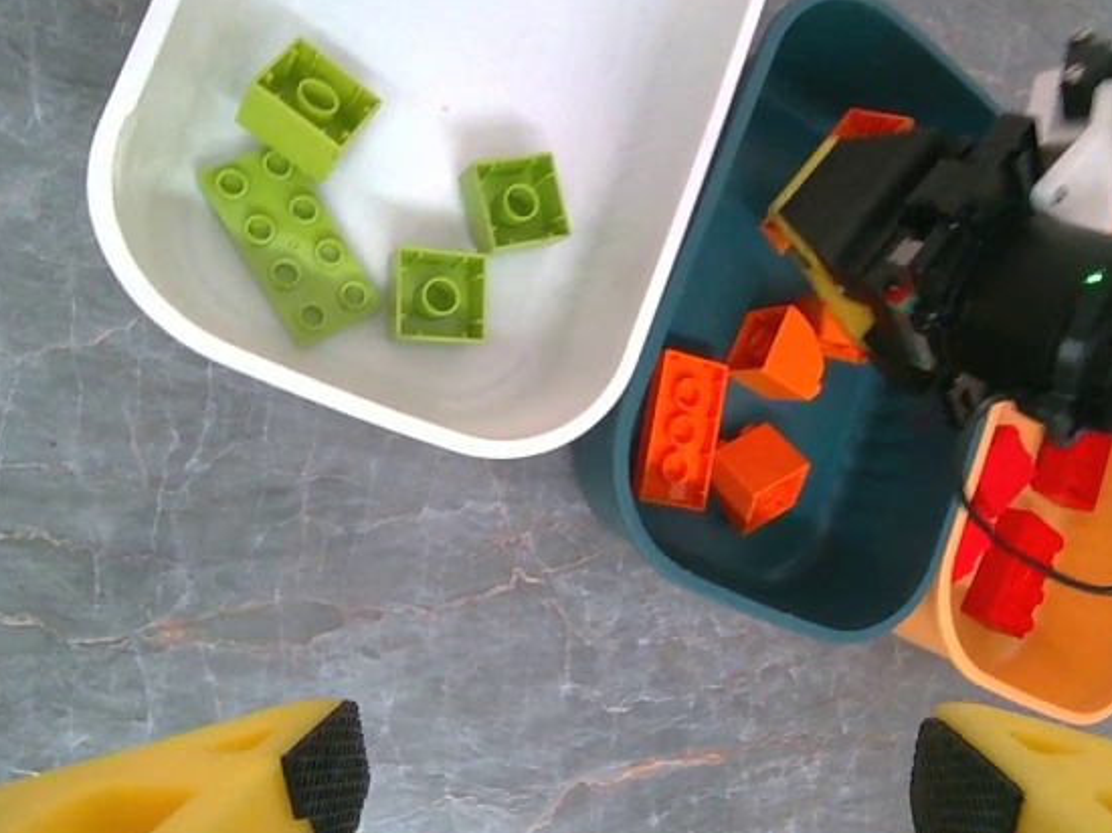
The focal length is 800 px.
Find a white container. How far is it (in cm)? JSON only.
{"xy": [595, 59], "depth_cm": 32.3}
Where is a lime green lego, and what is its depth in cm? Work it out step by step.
Pixel: (267, 205)
Endpoints: (240, 155), (340, 329)
Apparent size = √((340 - 240)² + (329 - 155)²) = 201 px
Actual size ≈ 6.3 cm
Distance = focal length × actual size / apparent size = 800 × 6.3 / 201 = 25.1 cm
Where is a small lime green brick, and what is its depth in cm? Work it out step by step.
Pixel: (514, 205)
Endpoints: (467, 212), (561, 193)
Apparent size = √((561 - 467)² + (212 - 193)²) = 96 px
Actual size ≈ 3.5 cm
Distance = focal length × actual size / apparent size = 800 × 3.5 / 96 = 29.2 cm
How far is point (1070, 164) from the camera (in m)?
0.257
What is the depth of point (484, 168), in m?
0.285
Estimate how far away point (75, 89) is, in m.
0.249
